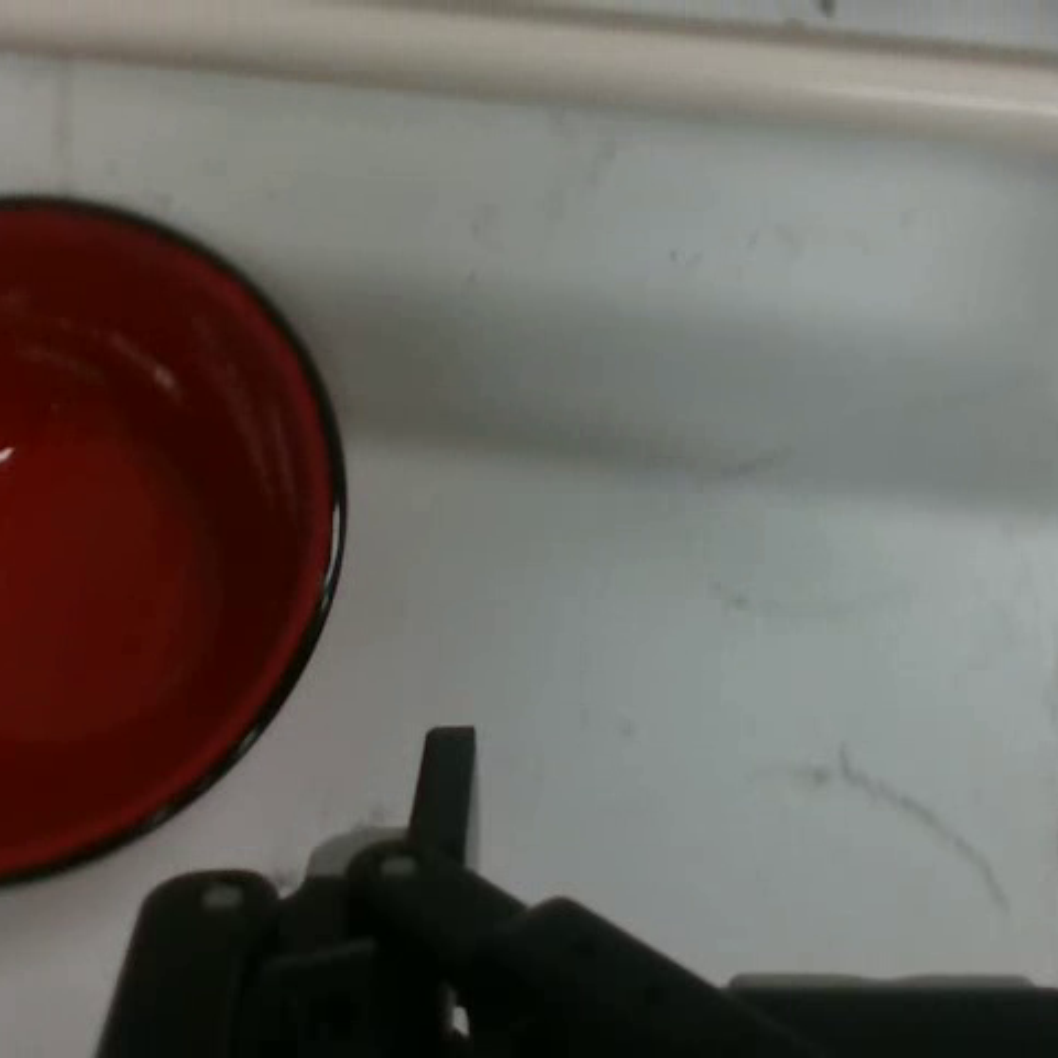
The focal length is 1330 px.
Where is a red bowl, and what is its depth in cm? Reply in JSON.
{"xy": [49, 541], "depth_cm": 34.1}
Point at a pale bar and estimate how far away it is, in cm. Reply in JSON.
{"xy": [721, 76], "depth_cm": 25.0}
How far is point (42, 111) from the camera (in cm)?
37.6
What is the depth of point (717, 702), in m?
0.337
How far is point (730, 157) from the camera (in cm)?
37.5
